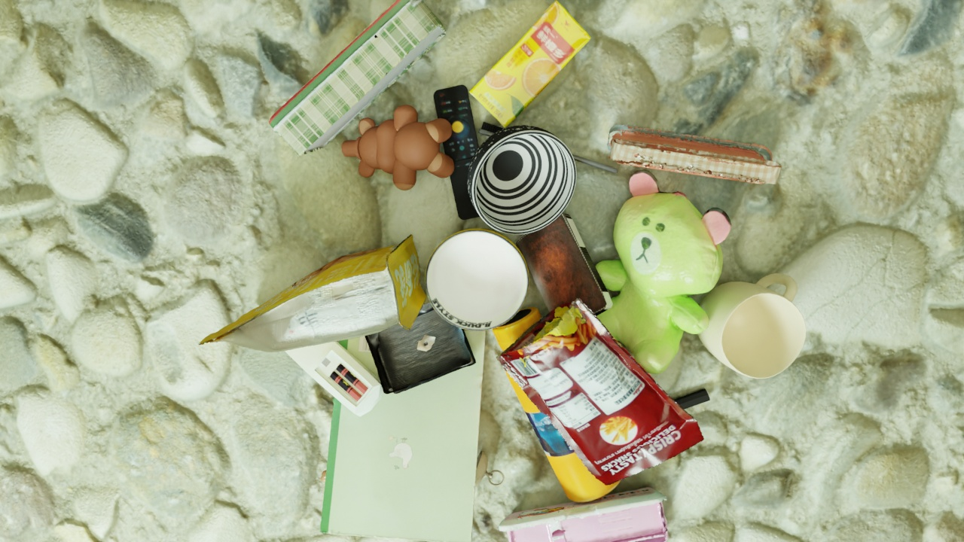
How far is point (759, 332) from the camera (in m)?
0.733
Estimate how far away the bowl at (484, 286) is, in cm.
80.5
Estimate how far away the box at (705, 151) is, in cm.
76.4
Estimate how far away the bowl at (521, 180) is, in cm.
77.3
